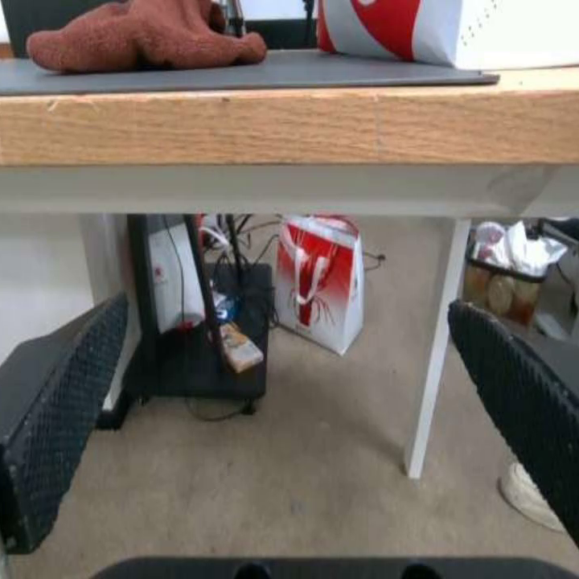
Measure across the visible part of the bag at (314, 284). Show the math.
True size ≈ 33.0 cm
Edges: (275, 284), (363, 286)
Size in the image = √((363 − 275)² + (286 − 284)²) = 88 px
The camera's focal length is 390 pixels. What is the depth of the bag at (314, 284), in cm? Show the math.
Depth = focal length × true size ÷ size in the image = 390 × 33.0 ÷ 88 = 146.2 cm
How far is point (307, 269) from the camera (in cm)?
141.4
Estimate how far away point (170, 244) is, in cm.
122.8
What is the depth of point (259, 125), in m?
0.17
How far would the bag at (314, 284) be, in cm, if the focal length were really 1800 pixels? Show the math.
Depth = focal length × true size ÷ size in the image = 1800 × 33.0 ÷ 88 = 675.0 cm
